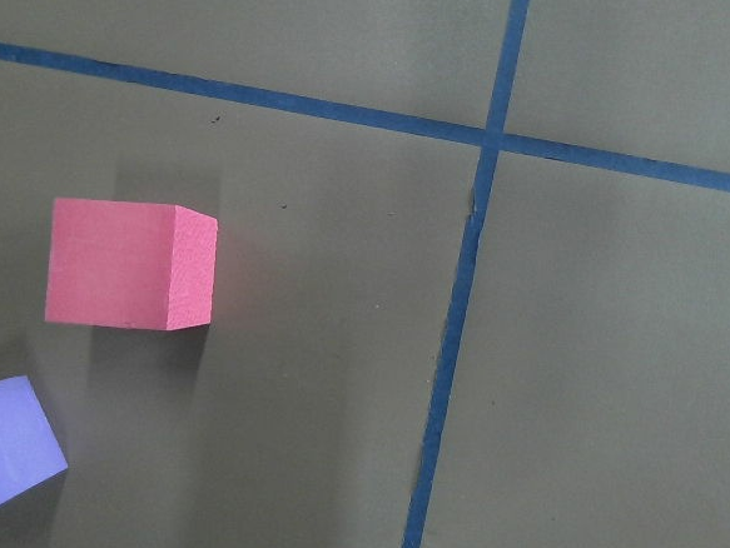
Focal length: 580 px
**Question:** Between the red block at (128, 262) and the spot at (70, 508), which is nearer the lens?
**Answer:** The red block at (128, 262)

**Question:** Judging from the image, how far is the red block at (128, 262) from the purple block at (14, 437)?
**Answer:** 12.6 cm

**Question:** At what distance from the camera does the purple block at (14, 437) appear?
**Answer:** 31.5 cm

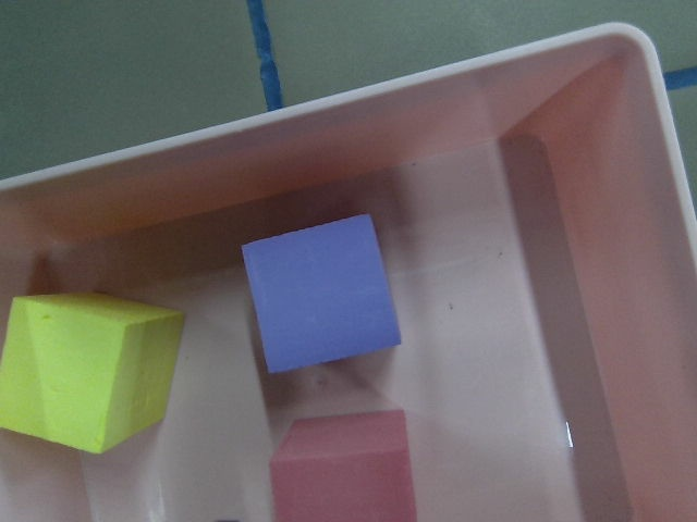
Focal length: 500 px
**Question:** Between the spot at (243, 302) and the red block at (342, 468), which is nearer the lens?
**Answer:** The red block at (342, 468)

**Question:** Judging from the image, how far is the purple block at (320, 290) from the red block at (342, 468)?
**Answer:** 8.0 cm

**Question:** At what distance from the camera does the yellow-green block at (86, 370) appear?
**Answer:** 23.5 cm

